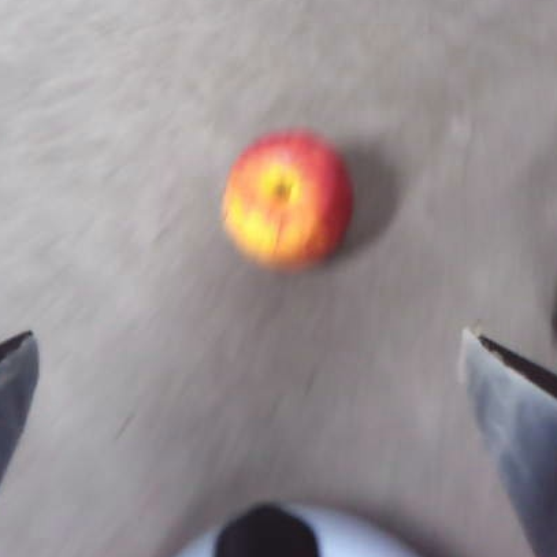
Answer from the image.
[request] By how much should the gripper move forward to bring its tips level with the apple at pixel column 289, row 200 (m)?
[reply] Around 0.191 m forward.
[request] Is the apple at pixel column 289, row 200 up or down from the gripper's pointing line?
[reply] It's down in the gripper's frame.
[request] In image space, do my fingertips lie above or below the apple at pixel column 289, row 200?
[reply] In the shot, the fingertips are below the apple at pixel column 289, row 200.
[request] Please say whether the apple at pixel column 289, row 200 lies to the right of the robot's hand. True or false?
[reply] true
